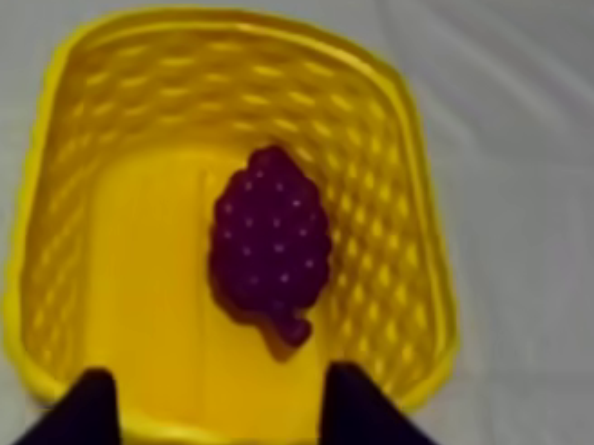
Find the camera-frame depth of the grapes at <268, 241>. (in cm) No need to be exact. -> The camera is 34 cm from the grapes at <268, 241>.
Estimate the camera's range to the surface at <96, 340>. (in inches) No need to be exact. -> That's 14 in.
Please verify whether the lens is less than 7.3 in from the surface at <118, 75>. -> No
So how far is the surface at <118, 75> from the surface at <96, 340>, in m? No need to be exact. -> Best guess: 0.14 m.
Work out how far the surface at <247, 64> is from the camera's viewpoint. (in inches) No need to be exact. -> Approximately 14 in.
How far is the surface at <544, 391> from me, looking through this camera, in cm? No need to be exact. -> Depth: 39 cm.
